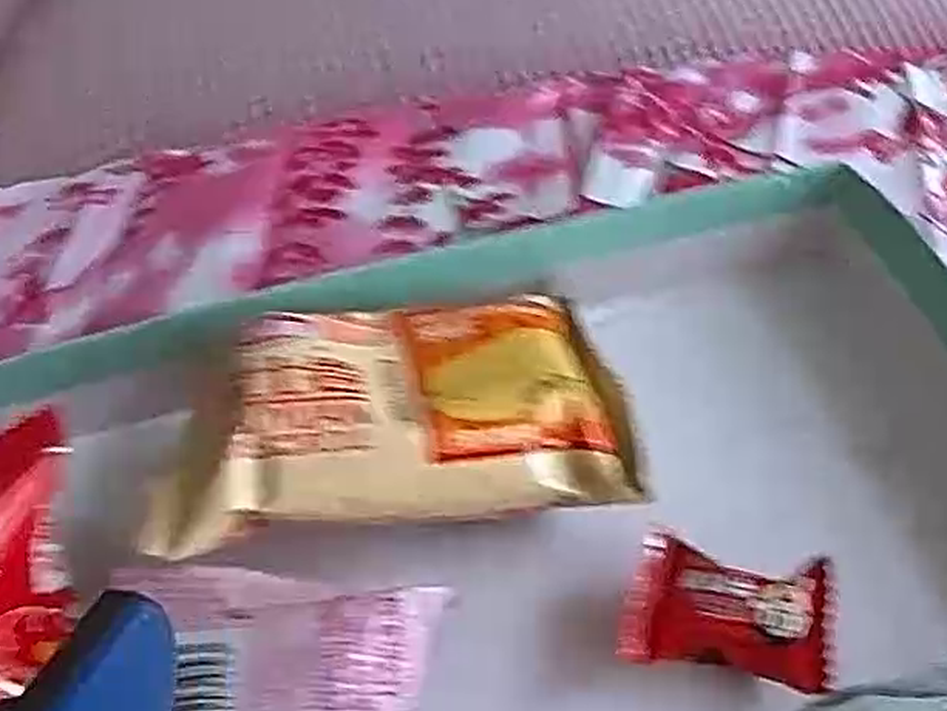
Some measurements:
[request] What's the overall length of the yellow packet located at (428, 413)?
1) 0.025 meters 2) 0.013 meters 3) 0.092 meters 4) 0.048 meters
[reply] 3) 0.092 meters
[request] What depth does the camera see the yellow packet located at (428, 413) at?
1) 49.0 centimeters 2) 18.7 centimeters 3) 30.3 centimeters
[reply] 2) 18.7 centimeters
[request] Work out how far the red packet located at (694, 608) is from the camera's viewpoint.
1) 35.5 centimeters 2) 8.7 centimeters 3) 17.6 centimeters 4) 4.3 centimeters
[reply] 3) 17.6 centimeters
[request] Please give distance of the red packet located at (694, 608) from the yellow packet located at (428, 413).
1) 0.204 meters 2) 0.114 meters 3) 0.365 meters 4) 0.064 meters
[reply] 4) 0.064 meters
